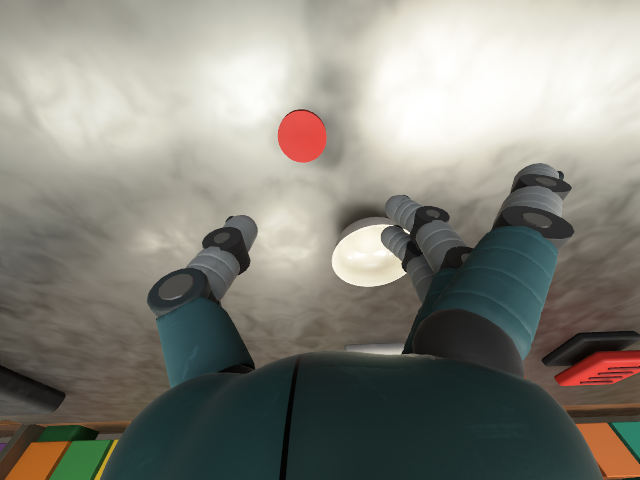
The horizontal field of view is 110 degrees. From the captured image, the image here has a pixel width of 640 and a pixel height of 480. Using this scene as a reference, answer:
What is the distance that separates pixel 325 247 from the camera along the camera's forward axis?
0.35 metres

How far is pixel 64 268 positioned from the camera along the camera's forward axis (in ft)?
1.21

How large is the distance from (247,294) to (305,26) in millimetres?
389

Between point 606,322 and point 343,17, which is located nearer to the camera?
point 343,17

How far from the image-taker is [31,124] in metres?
0.23

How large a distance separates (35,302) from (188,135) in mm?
496

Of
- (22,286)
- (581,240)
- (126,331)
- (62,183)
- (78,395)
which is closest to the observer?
(62,183)

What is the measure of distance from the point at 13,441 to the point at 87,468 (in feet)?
2.09

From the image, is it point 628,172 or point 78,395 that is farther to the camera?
point 78,395

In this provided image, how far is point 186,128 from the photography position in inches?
9.40

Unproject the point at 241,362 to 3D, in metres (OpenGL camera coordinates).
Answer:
(-0.026, -0.040, -0.073)

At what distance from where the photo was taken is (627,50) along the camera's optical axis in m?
0.20

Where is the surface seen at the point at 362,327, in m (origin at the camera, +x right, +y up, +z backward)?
(0.097, -0.199, -0.511)

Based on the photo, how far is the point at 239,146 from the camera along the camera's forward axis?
0.826 feet

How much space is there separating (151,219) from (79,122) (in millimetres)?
123

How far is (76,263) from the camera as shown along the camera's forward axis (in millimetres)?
363

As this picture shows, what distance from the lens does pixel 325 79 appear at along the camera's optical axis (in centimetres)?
21.4

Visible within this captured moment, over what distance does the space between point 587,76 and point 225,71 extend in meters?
0.35

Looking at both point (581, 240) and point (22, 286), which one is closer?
point (581, 240)

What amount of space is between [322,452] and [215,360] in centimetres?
5.7

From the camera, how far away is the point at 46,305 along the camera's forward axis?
0.43 metres

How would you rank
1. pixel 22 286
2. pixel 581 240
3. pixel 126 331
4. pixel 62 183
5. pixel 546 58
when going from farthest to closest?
pixel 126 331 → pixel 22 286 → pixel 581 240 → pixel 62 183 → pixel 546 58

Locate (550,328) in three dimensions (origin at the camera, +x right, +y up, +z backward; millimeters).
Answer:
(546, -210, -532)
